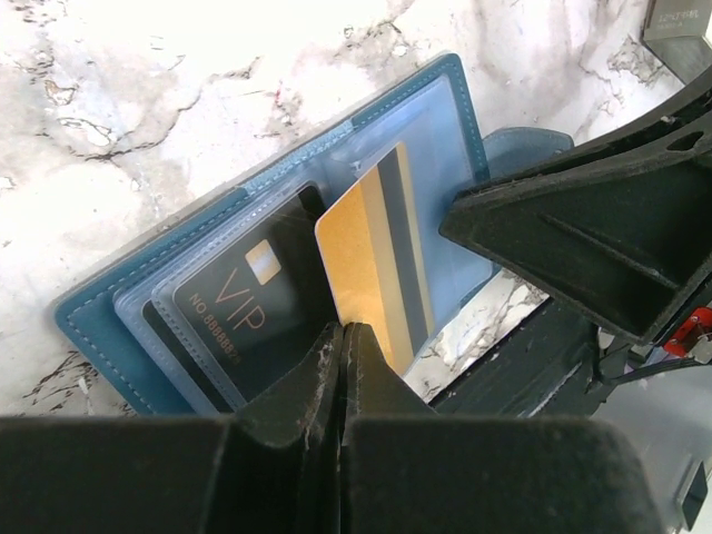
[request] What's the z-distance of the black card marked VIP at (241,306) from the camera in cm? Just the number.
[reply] 13.9
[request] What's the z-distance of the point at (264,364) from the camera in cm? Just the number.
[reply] 14.8
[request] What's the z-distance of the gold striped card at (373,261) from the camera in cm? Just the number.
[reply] 16.0
